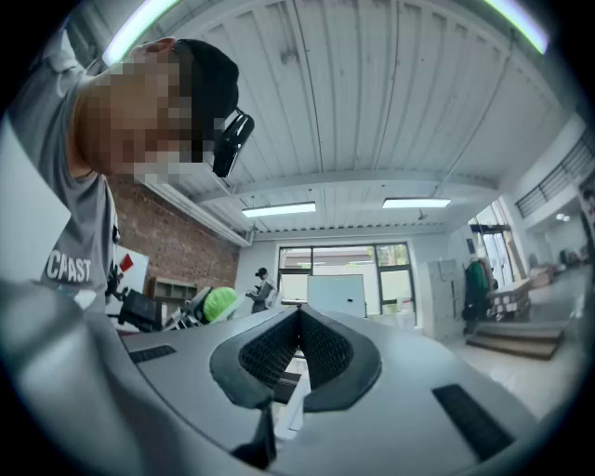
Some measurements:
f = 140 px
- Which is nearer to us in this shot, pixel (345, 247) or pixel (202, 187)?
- pixel (202, 187)
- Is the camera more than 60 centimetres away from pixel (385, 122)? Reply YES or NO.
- YES
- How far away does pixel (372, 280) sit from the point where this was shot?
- 260 centimetres
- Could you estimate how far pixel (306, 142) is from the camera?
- 144 centimetres
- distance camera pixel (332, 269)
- 300 centimetres
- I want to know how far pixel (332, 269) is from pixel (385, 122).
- 272 centimetres
